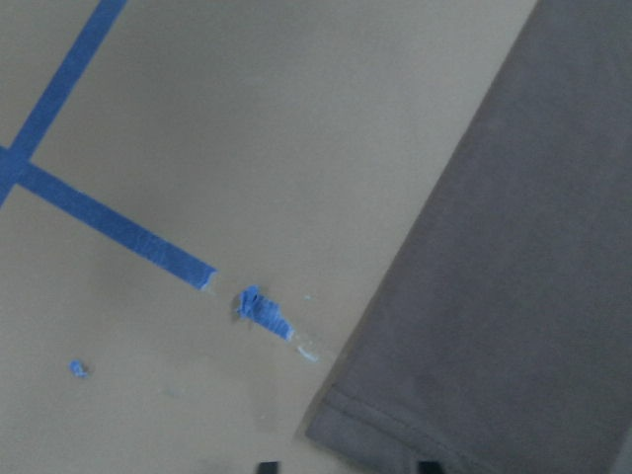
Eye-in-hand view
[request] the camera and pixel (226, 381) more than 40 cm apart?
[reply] no
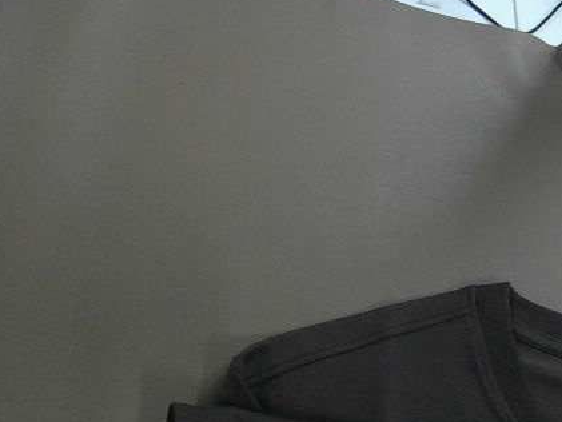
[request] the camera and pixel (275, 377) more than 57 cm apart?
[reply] no
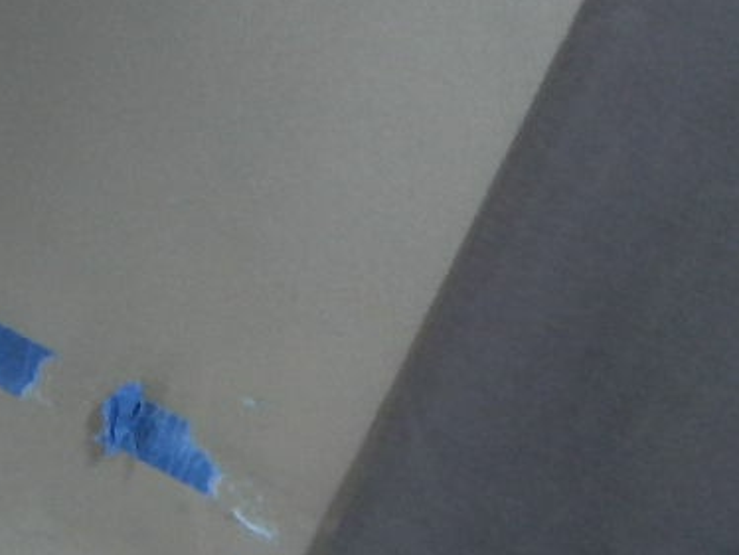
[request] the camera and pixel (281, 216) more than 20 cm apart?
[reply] no
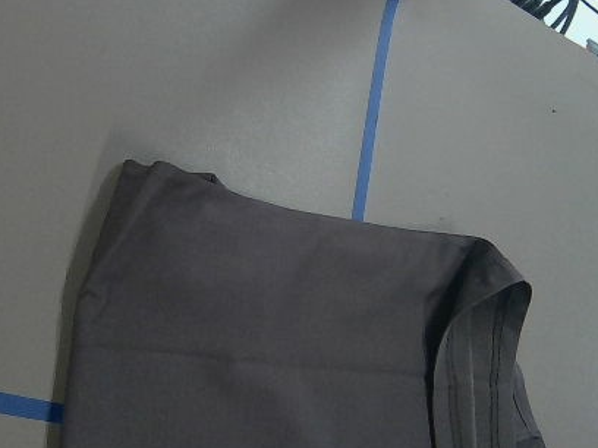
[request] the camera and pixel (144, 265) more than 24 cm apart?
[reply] yes
